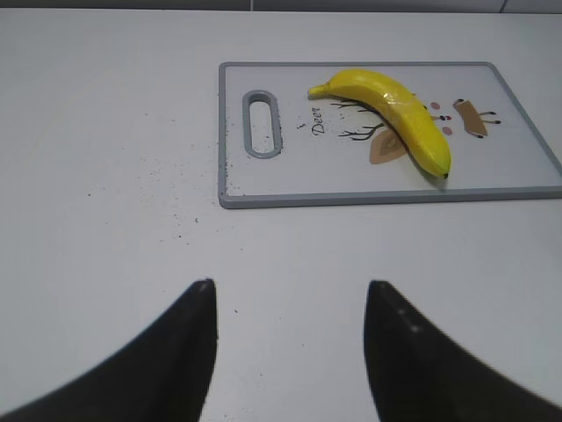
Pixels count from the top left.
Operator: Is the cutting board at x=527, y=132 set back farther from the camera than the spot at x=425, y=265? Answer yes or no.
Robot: Yes
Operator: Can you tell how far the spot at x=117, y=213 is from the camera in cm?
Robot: 40.4 centimeters
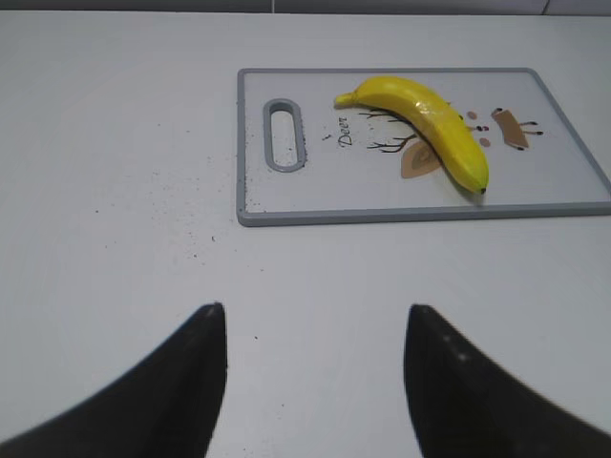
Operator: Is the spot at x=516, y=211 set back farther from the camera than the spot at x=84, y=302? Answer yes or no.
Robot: Yes
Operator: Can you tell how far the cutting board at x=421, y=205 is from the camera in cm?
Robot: 42.7 centimeters
